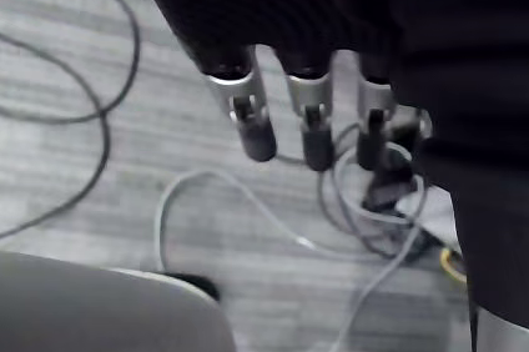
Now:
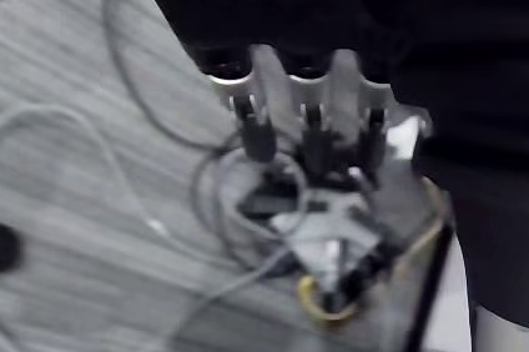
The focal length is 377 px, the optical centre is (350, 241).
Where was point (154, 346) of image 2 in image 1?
[337, 343]
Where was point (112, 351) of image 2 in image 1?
out of view
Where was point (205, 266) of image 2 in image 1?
[353, 265]
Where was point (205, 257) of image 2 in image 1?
[350, 257]
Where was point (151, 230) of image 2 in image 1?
[302, 246]
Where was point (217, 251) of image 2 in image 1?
[358, 249]
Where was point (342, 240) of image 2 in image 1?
hidden
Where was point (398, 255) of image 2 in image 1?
hidden
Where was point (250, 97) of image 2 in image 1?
on the gripper
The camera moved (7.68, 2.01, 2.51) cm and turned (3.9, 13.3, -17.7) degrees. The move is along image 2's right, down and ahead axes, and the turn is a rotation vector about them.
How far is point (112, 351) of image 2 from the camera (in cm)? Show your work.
In image 1: out of view, so can't triangulate
Estimated depth: about 56.1 cm
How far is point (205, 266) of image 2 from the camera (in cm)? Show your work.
In image 1: (353, 265)
Lens distortion: small
Corrected for the turn = (353, 265) rotated by (-3.9, -13.3, 17.7) degrees = (253, 278)
Disparity in x = 253 - 205 = 48 px
Pixels from centre = 253 - 350 = -97 px
Depth = (focal length * move right - pixels from centre * move ahead) / disparity = (377 * 7.68 - (-97) * 2.51) / 48 = (2895.36 - (-243.47)) / 48 = 3138.83 / 48 = 65.4 cm
